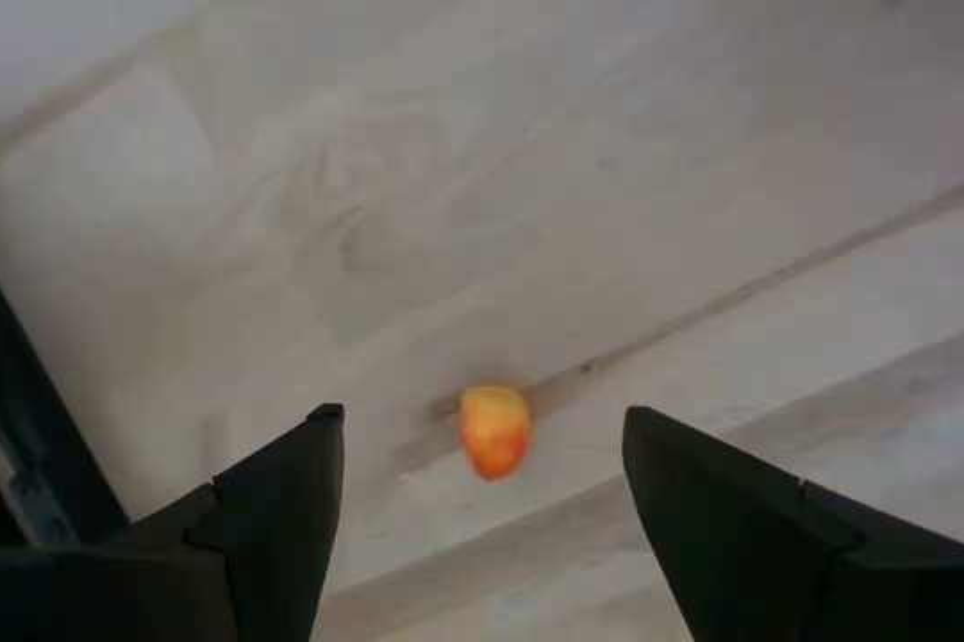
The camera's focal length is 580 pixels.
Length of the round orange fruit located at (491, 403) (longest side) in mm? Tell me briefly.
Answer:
Around 37 millimetres, longest side.
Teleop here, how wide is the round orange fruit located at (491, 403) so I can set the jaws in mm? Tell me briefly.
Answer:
Around 26 millimetres, I'd say.
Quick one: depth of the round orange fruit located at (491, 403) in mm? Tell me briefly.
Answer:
About 216 millimetres.
